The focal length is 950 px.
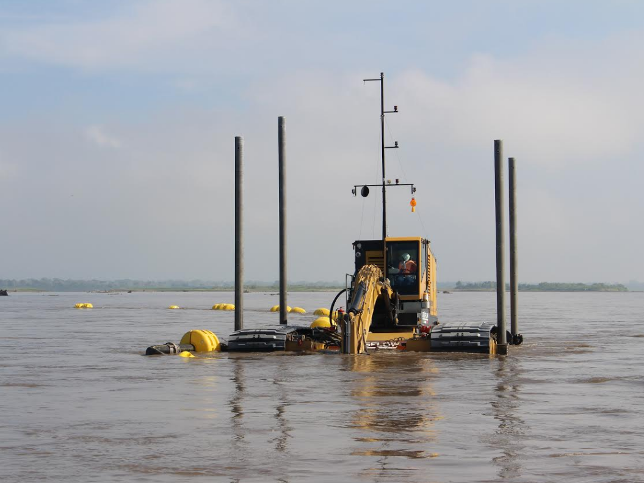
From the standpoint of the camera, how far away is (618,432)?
1303 centimetres

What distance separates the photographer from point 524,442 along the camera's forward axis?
1213 centimetres

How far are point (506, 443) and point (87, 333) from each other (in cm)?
3349

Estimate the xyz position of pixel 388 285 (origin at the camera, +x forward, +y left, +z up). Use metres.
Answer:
(28.85, -2.03, -1.34)

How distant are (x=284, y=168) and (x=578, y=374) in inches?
634

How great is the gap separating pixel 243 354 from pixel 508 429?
1491 centimetres

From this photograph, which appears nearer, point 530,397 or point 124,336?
point 530,397

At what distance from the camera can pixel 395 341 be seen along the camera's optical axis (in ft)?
89.7

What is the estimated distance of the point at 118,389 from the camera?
61.2 feet

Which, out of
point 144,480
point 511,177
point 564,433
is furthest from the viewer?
point 511,177

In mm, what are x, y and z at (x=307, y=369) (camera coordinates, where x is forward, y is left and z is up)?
(22492, 334, -3050)

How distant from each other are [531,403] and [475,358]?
30.5ft

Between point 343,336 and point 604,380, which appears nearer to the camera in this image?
point 604,380

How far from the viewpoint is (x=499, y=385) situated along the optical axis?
62.6 feet

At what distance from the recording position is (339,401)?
16.4 metres

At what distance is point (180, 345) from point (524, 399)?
14977 mm

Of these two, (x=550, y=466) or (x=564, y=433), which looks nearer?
(x=550, y=466)

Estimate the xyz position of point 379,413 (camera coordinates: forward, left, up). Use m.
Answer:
(14.82, -0.90, -2.69)

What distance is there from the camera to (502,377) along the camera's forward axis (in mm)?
20909

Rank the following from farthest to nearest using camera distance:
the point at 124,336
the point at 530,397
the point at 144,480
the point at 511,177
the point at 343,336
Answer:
the point at 124,336 > the point at 511,177 > the point at 343,336 > the point at 530,397 > the point at 144,480

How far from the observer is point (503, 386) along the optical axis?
18883 mm

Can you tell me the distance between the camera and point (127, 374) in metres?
22.2

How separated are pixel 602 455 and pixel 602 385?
857 cm
